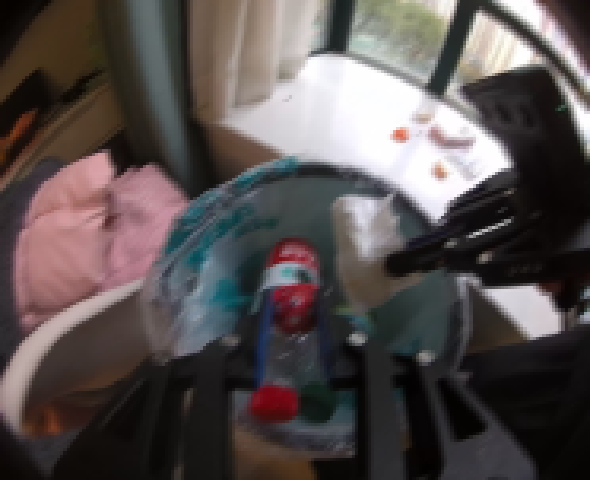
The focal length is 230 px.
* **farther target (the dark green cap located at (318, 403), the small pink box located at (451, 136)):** small pink box
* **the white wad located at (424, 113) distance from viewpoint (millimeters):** 486
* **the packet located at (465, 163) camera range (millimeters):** 414
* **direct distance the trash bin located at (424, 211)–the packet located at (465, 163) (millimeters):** 399
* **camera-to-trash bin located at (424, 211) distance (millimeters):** 195
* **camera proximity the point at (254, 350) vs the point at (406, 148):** point at (254, 350)
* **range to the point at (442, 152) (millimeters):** 434
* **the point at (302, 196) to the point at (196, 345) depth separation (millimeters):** 107
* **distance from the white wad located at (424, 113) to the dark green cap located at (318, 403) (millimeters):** 686
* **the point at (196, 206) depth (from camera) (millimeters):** 171
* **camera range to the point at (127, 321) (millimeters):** 198
